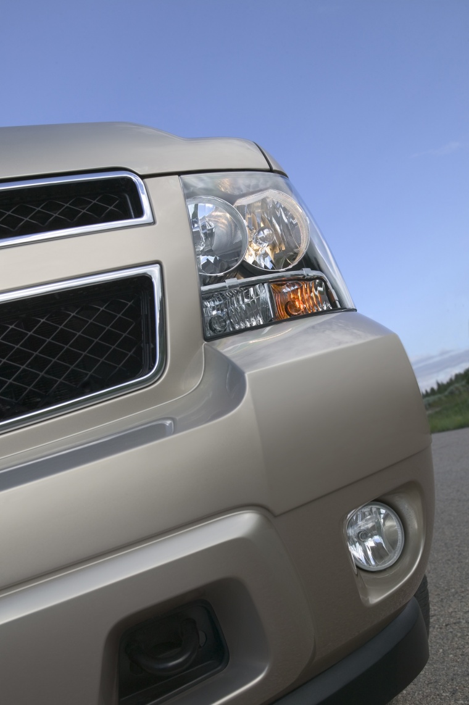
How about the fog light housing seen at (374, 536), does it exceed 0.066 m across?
yes

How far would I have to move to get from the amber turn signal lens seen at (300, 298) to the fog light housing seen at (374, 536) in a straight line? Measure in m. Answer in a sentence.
It's about 0.41 m.

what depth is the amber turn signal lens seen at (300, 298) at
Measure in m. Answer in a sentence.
That's 1.64 m.

